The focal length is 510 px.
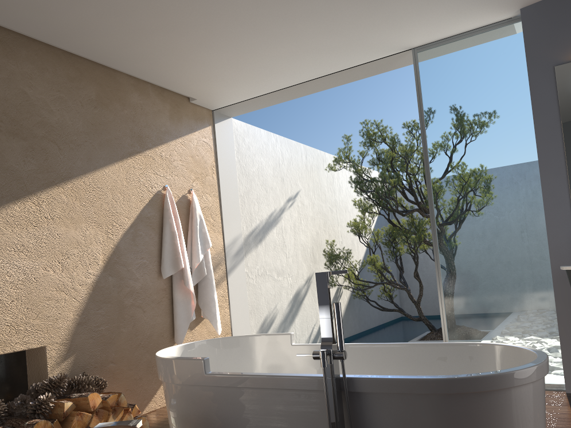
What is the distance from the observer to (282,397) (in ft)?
7.41

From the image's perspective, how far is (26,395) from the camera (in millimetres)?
3420

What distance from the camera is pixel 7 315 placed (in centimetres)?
340

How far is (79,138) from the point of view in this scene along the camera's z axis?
4.16m

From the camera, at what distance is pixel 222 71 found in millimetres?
4740

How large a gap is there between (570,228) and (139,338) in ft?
11.8

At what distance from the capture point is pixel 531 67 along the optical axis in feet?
13.3

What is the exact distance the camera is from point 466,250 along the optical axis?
4.30 metres

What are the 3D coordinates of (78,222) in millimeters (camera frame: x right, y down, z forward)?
(-1639, 65, 4014)

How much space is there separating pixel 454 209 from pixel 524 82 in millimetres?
1148

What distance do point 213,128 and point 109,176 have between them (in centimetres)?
170

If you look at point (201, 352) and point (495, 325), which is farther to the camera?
point (495, 325)

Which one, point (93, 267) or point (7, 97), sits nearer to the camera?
point (7, 97)

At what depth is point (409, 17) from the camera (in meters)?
4.07

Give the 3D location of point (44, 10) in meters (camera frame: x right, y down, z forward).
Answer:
(-1.61, -1.36, 3.48)

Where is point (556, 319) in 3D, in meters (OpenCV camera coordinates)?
(2.13, 0.83, 3.93)

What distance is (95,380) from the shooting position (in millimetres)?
3669

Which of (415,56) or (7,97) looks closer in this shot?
(7,97)

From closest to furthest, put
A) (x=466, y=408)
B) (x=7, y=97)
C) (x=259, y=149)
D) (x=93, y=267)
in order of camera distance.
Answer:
(x=466, y=408) → (x=7, y=97) → (x=93, y=267) → (x=259, y=149)

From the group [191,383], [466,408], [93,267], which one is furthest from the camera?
[93,267]

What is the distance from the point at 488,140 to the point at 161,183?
296cm

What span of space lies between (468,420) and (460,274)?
101 inches

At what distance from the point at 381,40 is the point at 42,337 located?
11.8 ft
